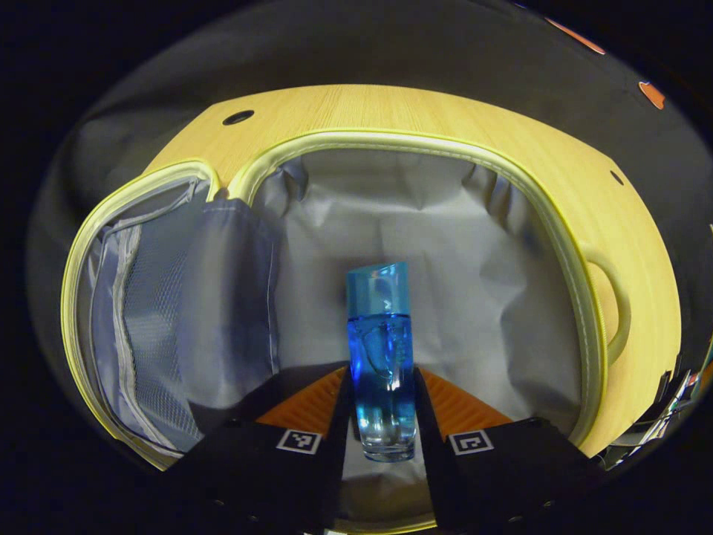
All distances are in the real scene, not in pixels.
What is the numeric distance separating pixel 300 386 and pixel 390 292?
0.093 metres

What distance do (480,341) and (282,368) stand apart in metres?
0.141

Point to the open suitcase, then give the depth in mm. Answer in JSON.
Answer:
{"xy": [581, 290], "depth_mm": 98}

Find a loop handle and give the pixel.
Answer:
(614, 305)

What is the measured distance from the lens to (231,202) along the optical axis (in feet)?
0.382

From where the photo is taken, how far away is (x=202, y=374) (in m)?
0.081

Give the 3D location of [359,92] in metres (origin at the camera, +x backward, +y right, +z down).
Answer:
(-0.325, -0.008, -0.365)

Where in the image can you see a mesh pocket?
(146, 312)

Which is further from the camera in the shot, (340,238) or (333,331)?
(340,238)

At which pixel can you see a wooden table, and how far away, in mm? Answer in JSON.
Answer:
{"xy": [428, 111], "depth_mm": 301}

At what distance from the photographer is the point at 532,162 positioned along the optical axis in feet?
0.850

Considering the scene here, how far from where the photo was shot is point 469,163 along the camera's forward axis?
0.154 metres

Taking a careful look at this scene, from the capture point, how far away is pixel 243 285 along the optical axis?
0.116m

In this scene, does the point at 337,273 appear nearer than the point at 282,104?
Yes

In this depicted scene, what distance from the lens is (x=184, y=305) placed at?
94 mm

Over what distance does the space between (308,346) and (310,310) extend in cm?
2.7

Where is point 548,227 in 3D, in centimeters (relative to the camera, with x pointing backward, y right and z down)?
(-12.5, 13.4, -3.3)

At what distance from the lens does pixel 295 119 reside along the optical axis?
280mm

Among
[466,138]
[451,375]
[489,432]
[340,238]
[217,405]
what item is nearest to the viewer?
[489,432]

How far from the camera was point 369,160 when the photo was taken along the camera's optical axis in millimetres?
165

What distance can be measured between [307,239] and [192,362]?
0.128 metres

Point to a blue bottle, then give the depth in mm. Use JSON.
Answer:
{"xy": [379, 349], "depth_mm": 117}
